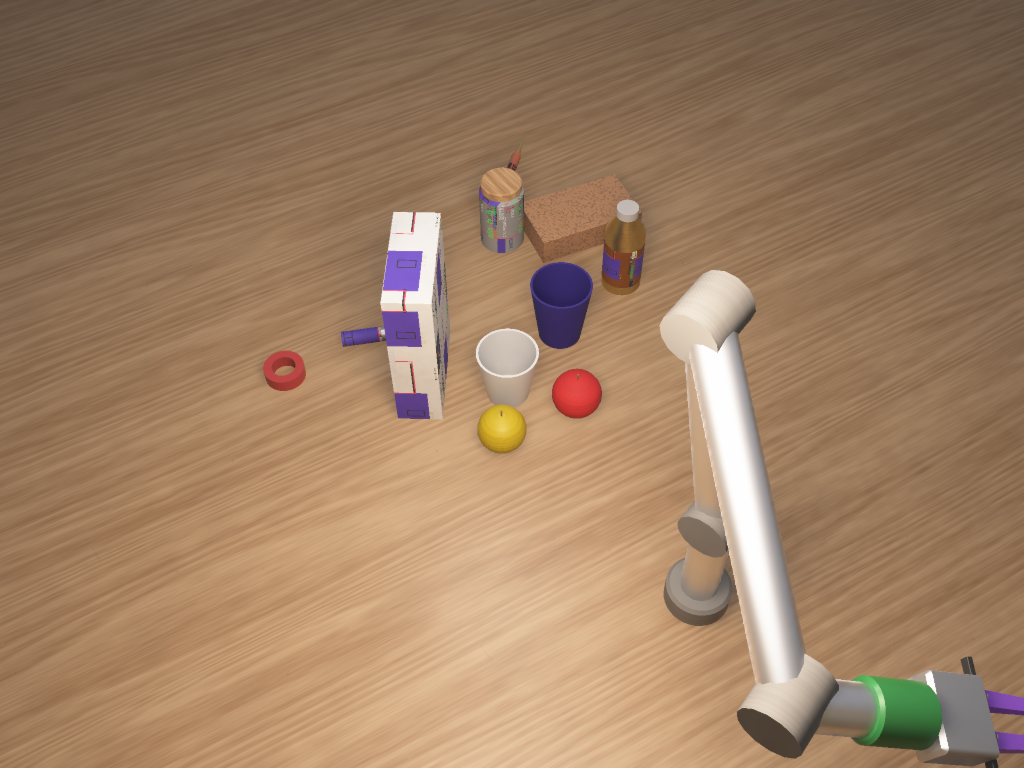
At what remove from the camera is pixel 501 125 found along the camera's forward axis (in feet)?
6.024

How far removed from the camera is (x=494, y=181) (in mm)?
1581

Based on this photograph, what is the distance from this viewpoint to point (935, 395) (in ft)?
4.901

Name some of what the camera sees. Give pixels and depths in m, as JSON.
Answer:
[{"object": "cup", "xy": [507, 361], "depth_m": 1.499}, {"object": "battery", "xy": [363, 336], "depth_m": 1.540}]

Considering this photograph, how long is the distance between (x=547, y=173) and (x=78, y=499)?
0.844m

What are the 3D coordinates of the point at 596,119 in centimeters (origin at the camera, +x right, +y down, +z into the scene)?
(13.9, -43.4, 184.3)

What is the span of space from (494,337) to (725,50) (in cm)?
81.5

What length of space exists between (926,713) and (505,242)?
92.7 centimetres

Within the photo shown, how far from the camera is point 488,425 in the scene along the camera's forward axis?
1.405m

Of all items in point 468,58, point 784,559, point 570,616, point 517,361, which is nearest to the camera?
point 784,559

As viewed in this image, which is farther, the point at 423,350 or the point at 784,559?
the point at 423,350

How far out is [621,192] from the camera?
1675 millimetres

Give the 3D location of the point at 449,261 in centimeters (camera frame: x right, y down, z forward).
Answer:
(-9.2, -18.0, 165.1)

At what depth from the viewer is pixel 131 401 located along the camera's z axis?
1499mm

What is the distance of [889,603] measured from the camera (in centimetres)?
131.0

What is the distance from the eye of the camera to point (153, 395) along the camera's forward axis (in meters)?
1.504

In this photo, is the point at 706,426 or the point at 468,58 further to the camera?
the point at 468,58

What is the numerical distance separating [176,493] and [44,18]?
42.99 inches
